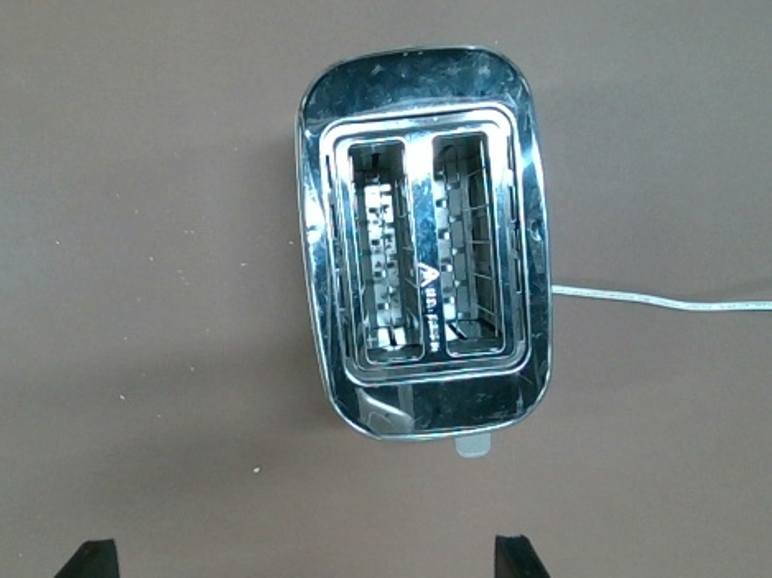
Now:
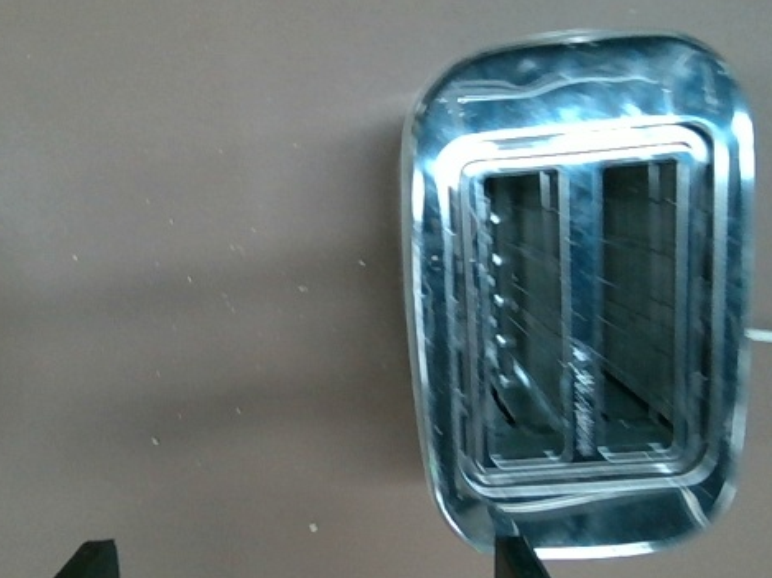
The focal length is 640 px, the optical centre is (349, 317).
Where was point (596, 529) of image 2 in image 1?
[449, 413]
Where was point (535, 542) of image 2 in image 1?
[404, 425]
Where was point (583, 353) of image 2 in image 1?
[429, 274]
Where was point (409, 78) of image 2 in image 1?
hidden
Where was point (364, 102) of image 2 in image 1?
[290, 114]
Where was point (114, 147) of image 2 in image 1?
[91, 152]
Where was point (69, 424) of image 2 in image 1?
[50, 383]
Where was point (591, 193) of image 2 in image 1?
[427, 157]
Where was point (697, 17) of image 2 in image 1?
[545, 46]
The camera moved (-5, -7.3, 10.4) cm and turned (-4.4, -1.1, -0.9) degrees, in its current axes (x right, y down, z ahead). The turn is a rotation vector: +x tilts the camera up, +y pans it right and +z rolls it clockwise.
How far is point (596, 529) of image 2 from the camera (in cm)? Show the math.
Match in image 1: (449, 413)
Lens distortion: small
With the camera's turn undone = (449, 413) rotated by (4.4, 1.1, 0.9) degrees = (460, 365)
Shift in y = 365 - 529 = -164 px
Pixels from centre = 365 - 317 = 48 px
Depth = (focal length * move down - pixels from centre * move ahead) / shift = (640 * (-7.3) - 48 * 10.4) / (-164) = (-4672 - 499.2) / (-164) = -5171.2 / (-164) = 31.5 cm
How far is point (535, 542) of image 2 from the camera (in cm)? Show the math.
Match in image 1: (404, 425)
Lens distortion: small
With the camera's turn undone = (404, 425) rotated by (4.4, 1.1, 0.9) degrees = (414, 376)
Shift in y = 376 - 542 = -166 px
Pixels from centre = 376 - 317 = 59 px
Depth = (focal length * move down - pixels from centre * move ahead) / shift = (640 * (-7.3) - 59 * 10.4) / (-166) = (-4672 - 613.6) / (-166) = -5285.6 / (-166) = 31.8 cm
